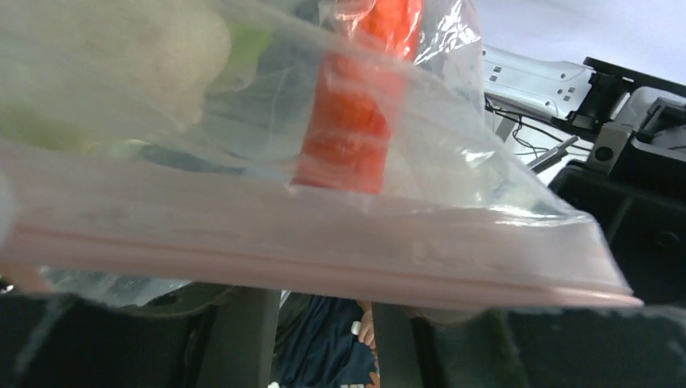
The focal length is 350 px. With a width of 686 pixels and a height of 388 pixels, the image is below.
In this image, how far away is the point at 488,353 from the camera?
4.5cm

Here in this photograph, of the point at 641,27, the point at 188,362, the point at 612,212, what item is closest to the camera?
the point at 188,362

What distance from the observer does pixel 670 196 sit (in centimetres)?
12.3

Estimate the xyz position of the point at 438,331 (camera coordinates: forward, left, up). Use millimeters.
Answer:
(62, -17, -24)

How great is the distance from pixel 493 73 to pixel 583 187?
12.98 inches

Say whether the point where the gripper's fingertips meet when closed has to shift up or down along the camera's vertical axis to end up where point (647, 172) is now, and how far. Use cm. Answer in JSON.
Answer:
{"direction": "up", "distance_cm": 2.6}

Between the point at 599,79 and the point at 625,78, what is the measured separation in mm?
28

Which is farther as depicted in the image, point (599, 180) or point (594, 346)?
point (599, 180)

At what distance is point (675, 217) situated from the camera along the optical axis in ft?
0.38

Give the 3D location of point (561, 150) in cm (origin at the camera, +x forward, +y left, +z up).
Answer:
(54.2, -34.4, 7.1)

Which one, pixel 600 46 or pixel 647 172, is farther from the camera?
pixel 600 46

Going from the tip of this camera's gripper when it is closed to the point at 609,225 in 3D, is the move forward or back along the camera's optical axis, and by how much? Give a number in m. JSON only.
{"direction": "back", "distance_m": 0.022}

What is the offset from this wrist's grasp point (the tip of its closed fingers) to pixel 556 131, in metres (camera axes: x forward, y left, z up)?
(0.436, -0.368, 0.127)

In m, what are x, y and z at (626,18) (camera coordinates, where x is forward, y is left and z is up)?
(0.513, -0.423, 0.265)

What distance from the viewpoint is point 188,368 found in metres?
0.07

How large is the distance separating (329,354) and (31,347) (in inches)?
44.16

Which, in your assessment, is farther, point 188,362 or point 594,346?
point 188,362

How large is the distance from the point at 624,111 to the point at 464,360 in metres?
0.48

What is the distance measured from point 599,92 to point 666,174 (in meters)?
0.37

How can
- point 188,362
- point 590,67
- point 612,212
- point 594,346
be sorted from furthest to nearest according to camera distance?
point 590,67, point 612,212, point 188,362, point 594,346

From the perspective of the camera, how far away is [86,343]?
43mm

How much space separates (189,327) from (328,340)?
3.579 feet

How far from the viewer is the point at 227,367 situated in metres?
0.09

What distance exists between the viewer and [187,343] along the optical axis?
0.207 feet

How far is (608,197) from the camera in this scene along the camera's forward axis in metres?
0.13

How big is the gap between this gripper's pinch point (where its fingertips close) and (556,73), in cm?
40.7

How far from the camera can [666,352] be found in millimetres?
31
